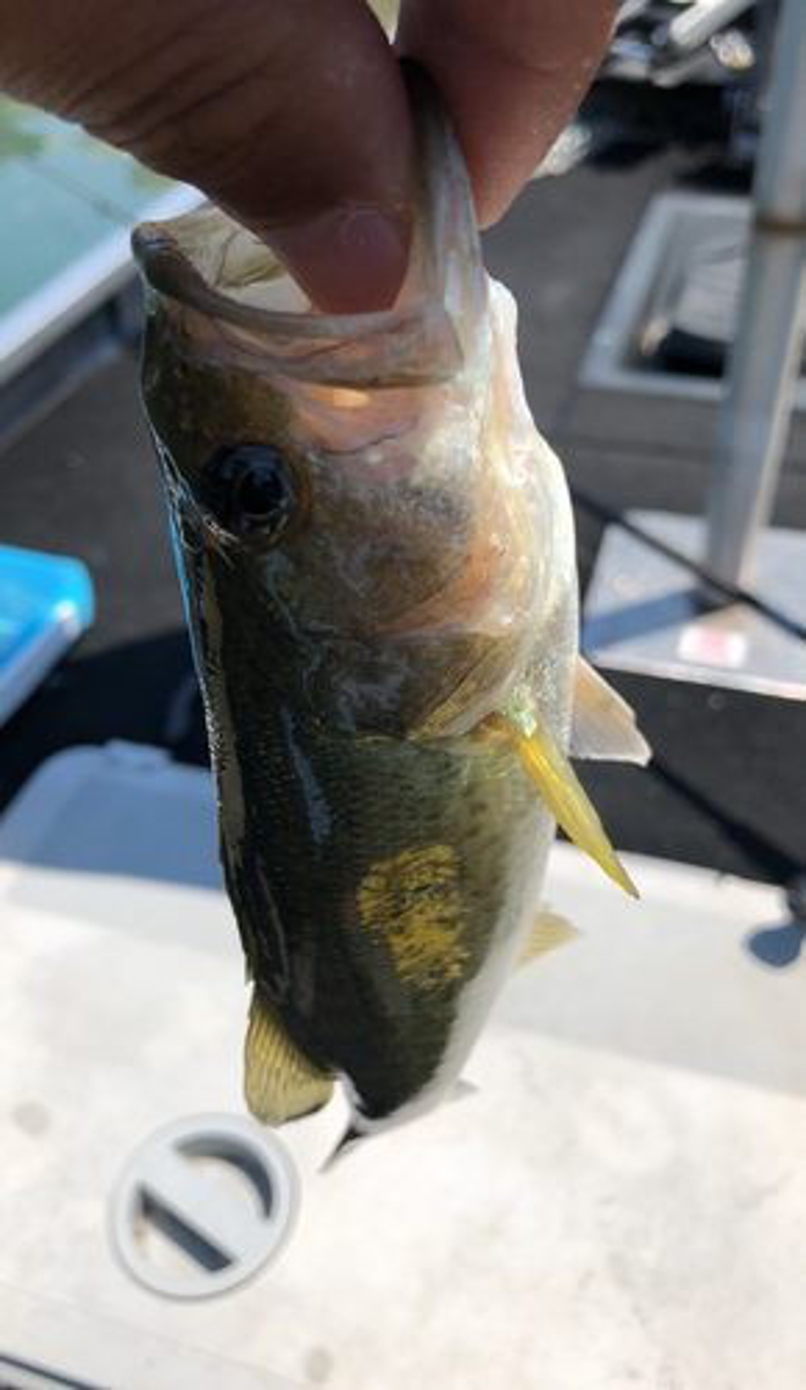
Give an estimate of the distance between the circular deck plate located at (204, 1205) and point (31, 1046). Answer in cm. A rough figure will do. 14 centimeters
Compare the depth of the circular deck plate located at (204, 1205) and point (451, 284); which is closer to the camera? Point (451, 284)
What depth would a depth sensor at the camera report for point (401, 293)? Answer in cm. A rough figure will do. 37 centimeters
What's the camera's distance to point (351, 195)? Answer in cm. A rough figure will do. 35 centimeters
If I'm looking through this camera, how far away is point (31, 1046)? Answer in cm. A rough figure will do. 71 centimeters
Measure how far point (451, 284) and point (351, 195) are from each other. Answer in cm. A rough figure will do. 4 centimeters
